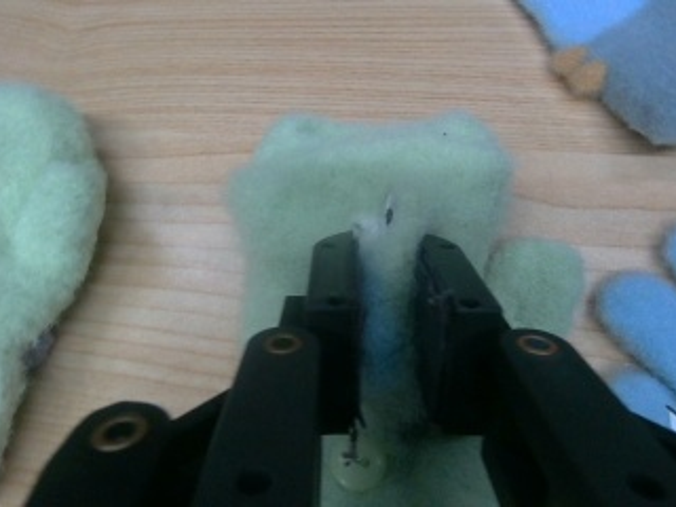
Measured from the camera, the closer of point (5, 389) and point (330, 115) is point (5, 389).
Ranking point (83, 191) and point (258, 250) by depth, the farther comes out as point (83, 191).
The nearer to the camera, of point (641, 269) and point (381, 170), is point (381, 170).
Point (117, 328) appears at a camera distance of 12.5 centimetres.
